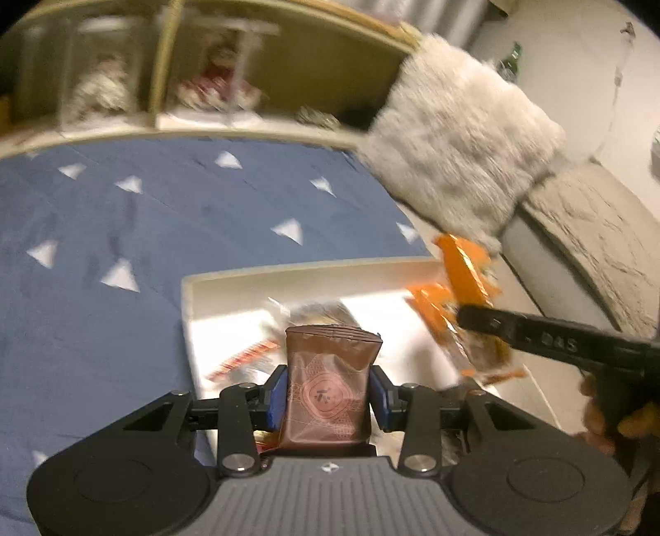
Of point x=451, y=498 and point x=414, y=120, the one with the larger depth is point x=414, y=120.
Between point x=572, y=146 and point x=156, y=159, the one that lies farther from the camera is point x=572, y=146.
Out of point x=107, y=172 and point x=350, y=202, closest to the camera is point x=107, y=172.
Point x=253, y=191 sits 0.411 metres from the camera.
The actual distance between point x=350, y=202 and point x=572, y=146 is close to 0.794 metres.
